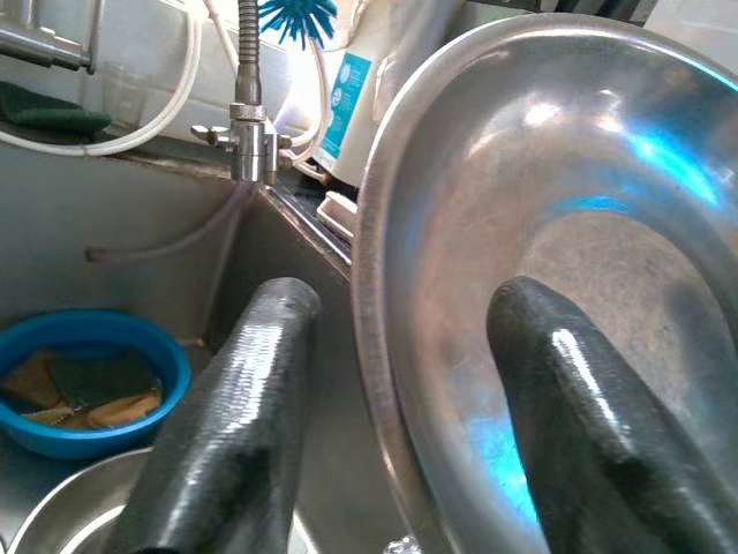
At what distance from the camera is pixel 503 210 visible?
0.476 ft

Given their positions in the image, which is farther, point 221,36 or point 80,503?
point 221,36

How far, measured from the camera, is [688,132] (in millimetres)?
175

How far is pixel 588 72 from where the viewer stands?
158 mm

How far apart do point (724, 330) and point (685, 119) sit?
8.1 cm

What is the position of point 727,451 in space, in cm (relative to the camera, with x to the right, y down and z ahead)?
(11.8, 6.0, 15.0)

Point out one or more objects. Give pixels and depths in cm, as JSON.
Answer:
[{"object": "bowl", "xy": [575, 173], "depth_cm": 16.2}]

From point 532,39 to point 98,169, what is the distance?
0.384 m

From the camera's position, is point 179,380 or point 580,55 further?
point 179,380

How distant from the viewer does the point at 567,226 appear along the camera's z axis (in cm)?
15.7

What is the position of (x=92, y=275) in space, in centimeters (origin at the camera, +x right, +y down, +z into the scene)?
(-27.0, 0.4, 43.7)

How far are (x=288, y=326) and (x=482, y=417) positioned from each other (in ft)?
0.197

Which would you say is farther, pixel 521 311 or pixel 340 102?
pixel 340 102

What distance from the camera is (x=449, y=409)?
112 millimetres

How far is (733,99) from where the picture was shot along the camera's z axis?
0.169 metres

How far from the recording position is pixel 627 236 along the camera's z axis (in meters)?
0.167

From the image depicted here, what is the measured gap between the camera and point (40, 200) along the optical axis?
0.381 meters

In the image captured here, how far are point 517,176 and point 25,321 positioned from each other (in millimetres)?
454
